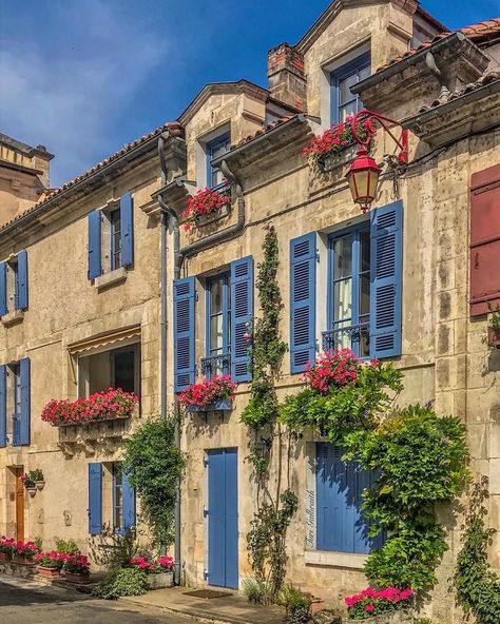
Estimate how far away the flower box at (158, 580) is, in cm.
1195.3
